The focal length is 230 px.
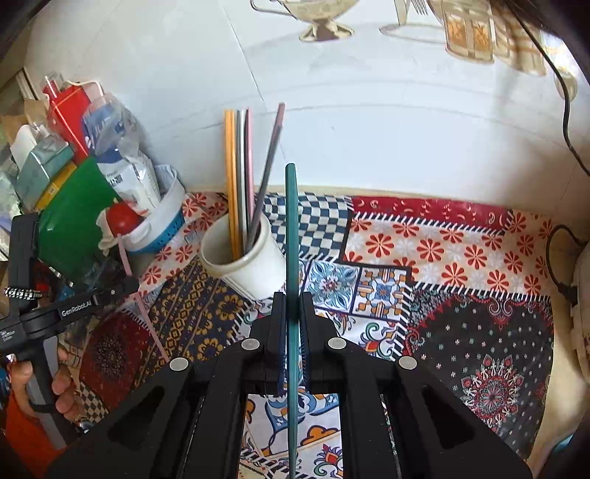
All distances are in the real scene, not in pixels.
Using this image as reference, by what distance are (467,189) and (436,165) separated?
5.9cm

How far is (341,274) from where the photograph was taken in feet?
0.954

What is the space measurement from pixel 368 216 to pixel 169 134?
1.229ft

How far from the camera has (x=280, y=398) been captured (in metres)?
0.217

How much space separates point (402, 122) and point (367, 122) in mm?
41

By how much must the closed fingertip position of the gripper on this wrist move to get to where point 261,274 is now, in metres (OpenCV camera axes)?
(-0.032, -0.001, 0.130)

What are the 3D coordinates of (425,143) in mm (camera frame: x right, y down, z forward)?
(159, -115, 211)

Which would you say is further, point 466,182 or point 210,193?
point 210,193

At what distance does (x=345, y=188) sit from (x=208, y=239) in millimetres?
200

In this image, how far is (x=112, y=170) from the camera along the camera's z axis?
26.9cm

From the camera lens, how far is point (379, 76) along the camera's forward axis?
0.171 m

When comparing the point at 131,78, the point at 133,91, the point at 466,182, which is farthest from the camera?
the point at 133,91

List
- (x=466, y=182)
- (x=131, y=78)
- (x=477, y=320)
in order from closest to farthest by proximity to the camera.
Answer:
(x=477, y=320) → (x=466, y=182) → (x=131, y=78)

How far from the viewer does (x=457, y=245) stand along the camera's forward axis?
254mm

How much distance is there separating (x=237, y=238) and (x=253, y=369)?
0.226 m

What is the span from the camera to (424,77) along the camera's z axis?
149 millimetres

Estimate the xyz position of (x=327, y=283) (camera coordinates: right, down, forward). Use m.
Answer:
(0.050, 0.053, 0.290)

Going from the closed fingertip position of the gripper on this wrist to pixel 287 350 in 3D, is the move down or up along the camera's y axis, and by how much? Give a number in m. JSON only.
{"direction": "down", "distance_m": 0.022}

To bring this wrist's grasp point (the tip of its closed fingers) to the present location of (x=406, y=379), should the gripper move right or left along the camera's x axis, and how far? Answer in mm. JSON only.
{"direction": "right", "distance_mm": 36}

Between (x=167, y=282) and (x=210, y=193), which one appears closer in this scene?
(x=167, y=282)

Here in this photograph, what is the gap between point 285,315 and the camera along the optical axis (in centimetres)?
11.0

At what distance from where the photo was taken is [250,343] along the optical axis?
78 mm

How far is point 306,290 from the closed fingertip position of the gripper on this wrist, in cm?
16.6

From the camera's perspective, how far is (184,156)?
381mm

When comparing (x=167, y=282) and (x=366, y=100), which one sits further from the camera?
(x=167, y=282)

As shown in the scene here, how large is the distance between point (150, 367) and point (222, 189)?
347 millimetres

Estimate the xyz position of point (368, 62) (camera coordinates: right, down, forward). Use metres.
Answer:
(0.079, -0.180, 0.163)
